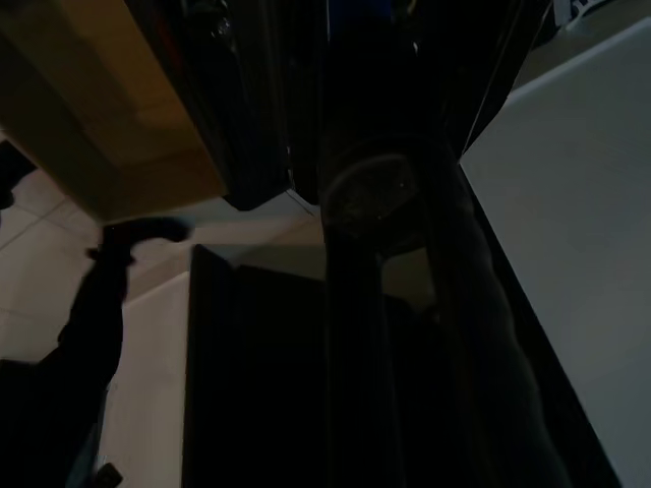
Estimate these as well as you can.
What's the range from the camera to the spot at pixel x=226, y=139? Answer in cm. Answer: 80.3
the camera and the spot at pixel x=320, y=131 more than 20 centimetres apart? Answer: No
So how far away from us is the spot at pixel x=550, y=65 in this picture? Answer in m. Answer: 0.752
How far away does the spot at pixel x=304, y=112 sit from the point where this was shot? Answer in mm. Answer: 66
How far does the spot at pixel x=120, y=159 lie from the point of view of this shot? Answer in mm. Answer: 826
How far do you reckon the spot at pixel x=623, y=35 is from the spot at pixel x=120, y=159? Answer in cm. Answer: 96.3
